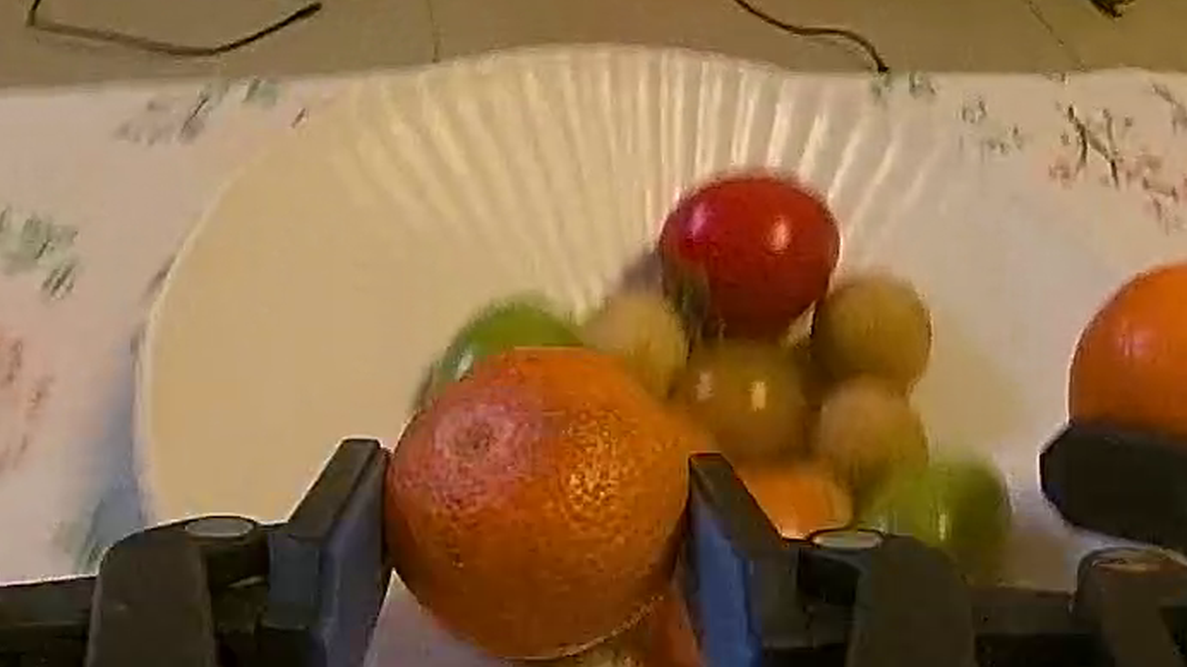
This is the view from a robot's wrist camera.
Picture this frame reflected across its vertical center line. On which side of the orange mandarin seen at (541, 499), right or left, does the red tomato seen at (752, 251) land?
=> Left.
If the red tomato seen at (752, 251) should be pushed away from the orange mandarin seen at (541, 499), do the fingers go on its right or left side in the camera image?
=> Left.
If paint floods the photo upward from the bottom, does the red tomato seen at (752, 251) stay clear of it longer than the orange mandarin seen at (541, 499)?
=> Yes.
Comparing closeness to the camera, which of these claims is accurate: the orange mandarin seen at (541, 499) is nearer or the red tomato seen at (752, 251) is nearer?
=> The orange mandarin is nearer.
